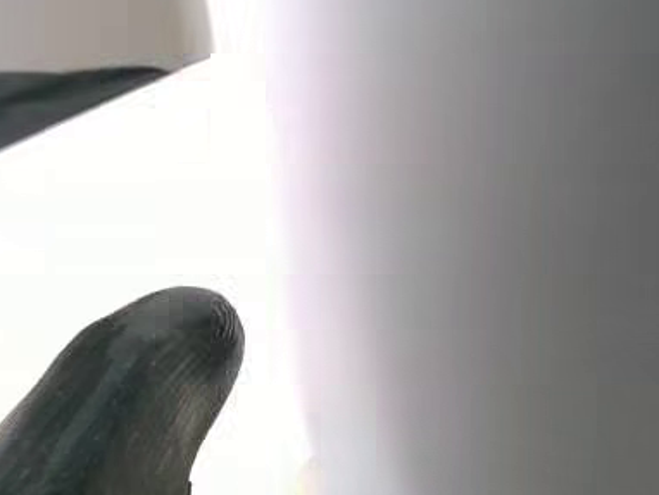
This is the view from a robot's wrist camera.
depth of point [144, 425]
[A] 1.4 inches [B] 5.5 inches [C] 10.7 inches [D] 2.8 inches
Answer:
D
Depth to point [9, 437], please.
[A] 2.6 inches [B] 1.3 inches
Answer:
A
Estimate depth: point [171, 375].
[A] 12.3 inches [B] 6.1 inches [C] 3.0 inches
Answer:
C
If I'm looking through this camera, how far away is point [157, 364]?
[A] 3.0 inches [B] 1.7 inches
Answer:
A
